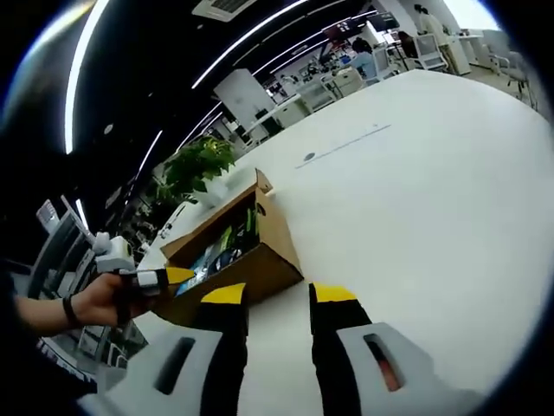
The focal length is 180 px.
### How far off is the white table located at 415,191 from whoever took this picture in cm?
20.7 cm

### Does the plant located at 199,169 lie farther from the camera than point 227,67? (Y/N)
N

### how far away is point 375,94 from the camera in this shot
(in cm)
58.6 cm

